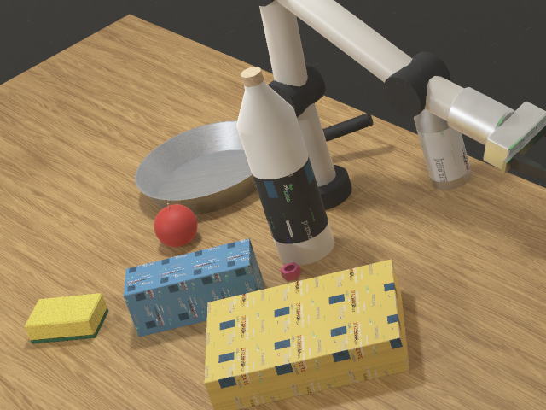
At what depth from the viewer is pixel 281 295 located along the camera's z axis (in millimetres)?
2801

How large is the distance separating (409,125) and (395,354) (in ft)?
6.656

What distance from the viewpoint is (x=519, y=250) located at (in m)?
2.834

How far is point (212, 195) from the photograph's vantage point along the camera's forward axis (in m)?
3.130

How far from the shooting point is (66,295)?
3074 millimetres

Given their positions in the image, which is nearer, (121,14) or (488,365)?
(488,365)

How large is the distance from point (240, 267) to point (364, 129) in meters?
0.502

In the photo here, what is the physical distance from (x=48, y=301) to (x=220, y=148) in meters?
0.478

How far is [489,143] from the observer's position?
2703mm

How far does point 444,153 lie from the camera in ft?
9.827

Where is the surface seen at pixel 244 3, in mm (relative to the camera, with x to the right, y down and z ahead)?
(-79, -557, 5472)

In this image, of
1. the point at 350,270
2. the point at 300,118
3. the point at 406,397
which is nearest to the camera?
the point at 406,397

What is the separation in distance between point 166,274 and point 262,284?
5.73 inches

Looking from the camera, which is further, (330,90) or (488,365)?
(330,90)

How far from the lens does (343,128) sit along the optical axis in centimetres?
315.5

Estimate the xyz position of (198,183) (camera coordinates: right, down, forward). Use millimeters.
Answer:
(-123, -36, 3255)

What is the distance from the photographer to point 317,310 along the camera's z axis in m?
2.743
